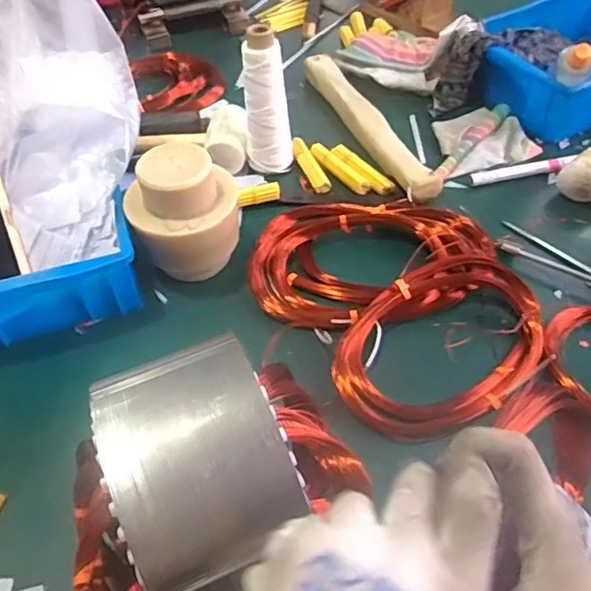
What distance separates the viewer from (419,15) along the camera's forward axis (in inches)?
37.62

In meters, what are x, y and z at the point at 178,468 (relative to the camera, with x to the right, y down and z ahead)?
(-0.058, 0.085, 0.282)

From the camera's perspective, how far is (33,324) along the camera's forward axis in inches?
21.83

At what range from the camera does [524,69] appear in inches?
28.51

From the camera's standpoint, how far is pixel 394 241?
2.133 feet

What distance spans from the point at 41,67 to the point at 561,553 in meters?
0.57

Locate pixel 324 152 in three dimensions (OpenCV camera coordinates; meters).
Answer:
(0.037, -0.183, 0.731)

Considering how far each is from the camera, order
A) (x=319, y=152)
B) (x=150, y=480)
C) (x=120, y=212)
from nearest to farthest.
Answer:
(x=150, y=480)
(x=120, y=212)
(x=319, y=152)

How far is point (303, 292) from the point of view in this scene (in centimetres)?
59.7

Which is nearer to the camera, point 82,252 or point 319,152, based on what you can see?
point 82,252

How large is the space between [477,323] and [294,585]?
16.05 inches

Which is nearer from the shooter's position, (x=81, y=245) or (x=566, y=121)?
(x=81, y=245)

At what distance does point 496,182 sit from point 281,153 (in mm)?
265

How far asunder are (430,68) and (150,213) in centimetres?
50.0

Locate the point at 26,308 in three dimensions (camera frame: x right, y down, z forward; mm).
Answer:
(-256, 12, 542)

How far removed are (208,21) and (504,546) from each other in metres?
0.97

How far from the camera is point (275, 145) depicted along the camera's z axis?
2.293 ft

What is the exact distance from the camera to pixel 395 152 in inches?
27.66

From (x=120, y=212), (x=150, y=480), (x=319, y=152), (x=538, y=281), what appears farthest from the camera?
(x=319, y=152)

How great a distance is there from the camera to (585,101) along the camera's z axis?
2.453 ft

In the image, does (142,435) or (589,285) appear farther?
(589,285)

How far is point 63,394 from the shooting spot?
1.745ft

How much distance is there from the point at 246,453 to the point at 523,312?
365 mm
